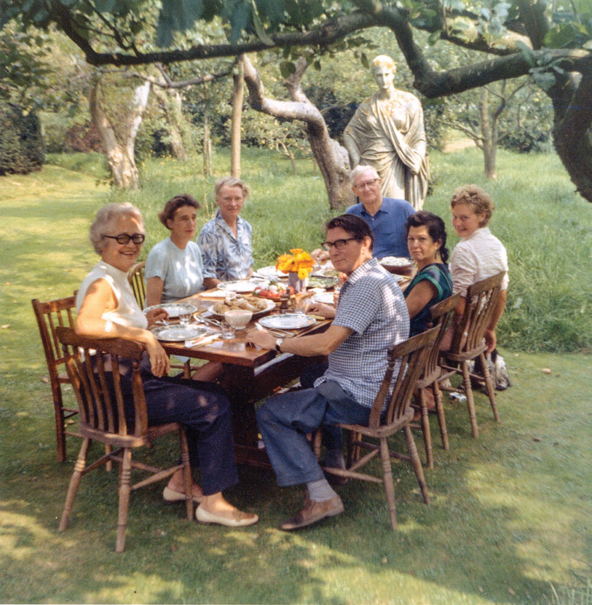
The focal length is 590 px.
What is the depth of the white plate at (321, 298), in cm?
394.6
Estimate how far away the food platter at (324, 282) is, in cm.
439.8
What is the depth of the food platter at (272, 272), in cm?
480.1
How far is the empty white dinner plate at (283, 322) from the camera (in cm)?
337.1
